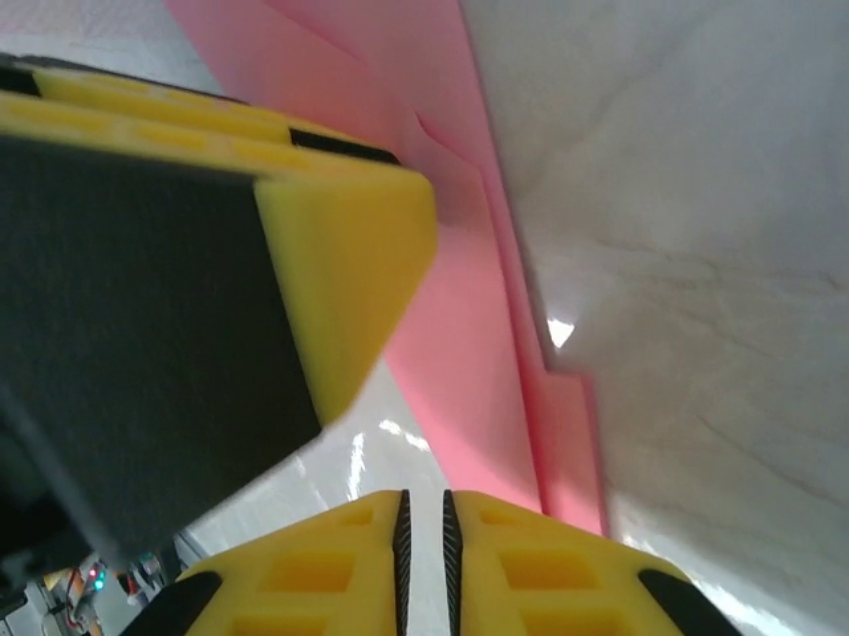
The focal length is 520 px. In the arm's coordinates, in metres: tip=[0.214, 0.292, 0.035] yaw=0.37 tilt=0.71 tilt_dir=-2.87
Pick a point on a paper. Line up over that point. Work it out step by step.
Paper: pixel (464, 333)
Spot straight below the gripper: (505, 448)
Offset right in the image ~ -0.011 m
Offset up in the image ~ 0.024 m
Image right, in the arm's axes = (cos(yaw), sin(yaw)) = (cos(0.37), sin(0.37)) = (0.932, 0.362)
Image up, in the arm's axes = (-sin(yaw), cos(yaw)) = (-0.362, 0.932)
Move = offset right * image right + offset up * image up = -0.011 * (0.932, 0.362) + 0.024 * (-0.362, 0.932) = (-0.019, 0.018) m
Goal = tip + move = (0.214, 0.292) + (-0.019, 0.018) = (0.195, 0.310) m
Length of the move = sqrt((-0.019)**2 + 0.018**2) = 0.026 m
Lined up already (within 0.02 m)? 0.026 >= 0.02, so no
